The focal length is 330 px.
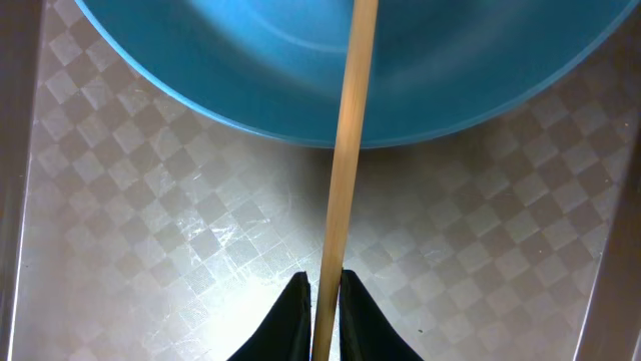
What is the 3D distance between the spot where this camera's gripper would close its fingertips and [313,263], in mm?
58

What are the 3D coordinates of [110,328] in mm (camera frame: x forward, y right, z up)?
(160, -103, -74)

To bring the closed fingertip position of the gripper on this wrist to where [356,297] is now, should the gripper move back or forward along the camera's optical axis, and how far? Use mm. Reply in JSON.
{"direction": "back", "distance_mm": 19}

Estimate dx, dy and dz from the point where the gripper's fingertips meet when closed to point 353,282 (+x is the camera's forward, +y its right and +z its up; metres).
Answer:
(-0.011, 0.009, 0.008)

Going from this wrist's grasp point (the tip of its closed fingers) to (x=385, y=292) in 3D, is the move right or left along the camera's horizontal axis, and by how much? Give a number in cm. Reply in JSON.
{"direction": "right", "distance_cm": 3.2}

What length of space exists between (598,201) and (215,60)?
177mm

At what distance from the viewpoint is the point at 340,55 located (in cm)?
14.2

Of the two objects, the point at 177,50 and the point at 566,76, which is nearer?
the point at 177,50

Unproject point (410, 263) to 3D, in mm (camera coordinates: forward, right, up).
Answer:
(151, 43, -39)

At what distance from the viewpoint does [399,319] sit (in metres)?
0.153

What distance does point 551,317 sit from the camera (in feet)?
0.491

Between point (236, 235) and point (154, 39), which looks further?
point (236, 235)

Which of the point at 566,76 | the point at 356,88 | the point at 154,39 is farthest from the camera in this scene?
the point at 566,76

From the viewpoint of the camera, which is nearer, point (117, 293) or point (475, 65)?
point (475, 65)

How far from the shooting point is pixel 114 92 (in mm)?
150

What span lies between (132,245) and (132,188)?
1.09 inches

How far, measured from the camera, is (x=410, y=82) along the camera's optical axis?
13.5cm

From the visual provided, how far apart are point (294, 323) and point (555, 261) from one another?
141mm

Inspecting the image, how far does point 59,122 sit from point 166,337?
4.54 inches

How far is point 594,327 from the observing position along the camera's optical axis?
0.149 meters

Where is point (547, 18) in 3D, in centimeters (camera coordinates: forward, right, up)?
(11.3, 8.1, 5.6)

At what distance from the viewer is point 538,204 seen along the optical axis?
0.146 metres

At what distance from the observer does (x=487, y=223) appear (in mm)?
148

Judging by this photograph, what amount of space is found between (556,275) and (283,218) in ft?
0.421

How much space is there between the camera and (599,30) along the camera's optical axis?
9.4 centimetres

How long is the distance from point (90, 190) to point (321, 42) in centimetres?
12.9

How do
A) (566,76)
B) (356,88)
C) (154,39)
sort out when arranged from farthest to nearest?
(566,76), (154,39), (356,88)
